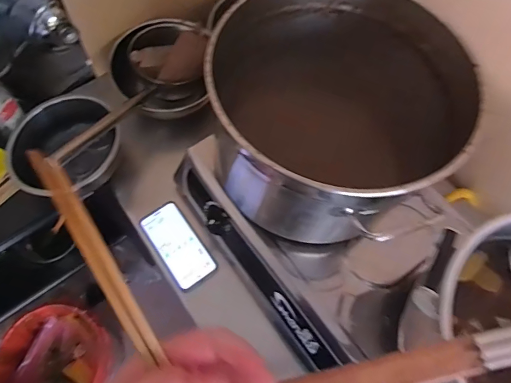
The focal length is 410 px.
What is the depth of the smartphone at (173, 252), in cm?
79.2
